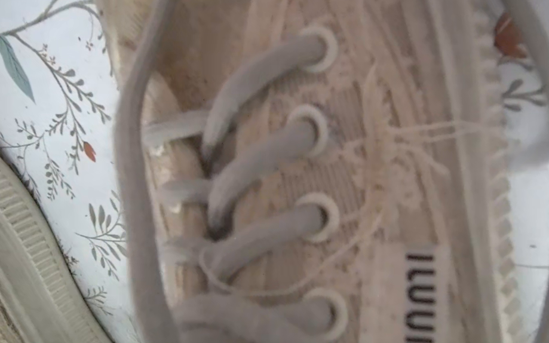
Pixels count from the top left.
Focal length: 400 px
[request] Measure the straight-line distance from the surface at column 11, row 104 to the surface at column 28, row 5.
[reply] 0.063 meters.
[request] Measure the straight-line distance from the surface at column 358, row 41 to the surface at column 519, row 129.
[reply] 0.068 meters.
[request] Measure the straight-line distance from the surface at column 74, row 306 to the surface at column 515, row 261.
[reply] 0.265 meters.
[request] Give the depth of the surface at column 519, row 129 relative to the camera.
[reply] 0.115 meters.
